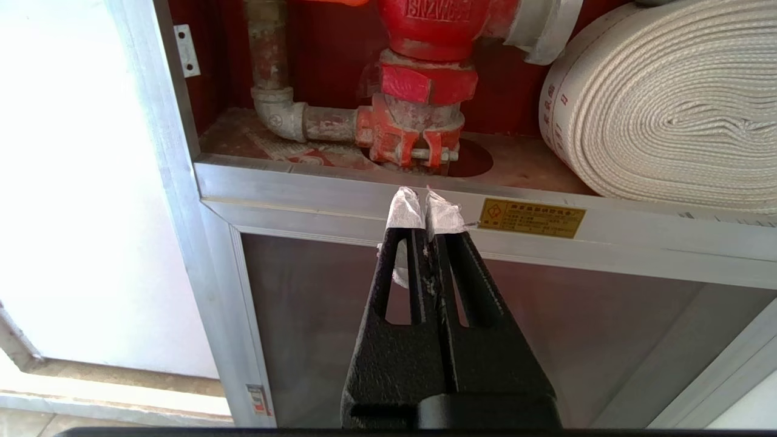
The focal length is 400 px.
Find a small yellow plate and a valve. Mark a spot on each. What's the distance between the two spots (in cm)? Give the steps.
Small yellow plate: at (532, 217), depth ≈ 34.7 cm
Valve: at (425, 90), depth ≈ 33.0 cm
Gap in the image plane ≈ 14.2 cm
Depth gap = 34.7 − 33.0 = 1.7 cm
Distance = √(gap in the image plane² + depth gap²) = √(14.2² + 1.7²) = 14.3 cm
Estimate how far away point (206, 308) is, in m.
0.460
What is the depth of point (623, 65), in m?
0.303
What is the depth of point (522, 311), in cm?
42.7
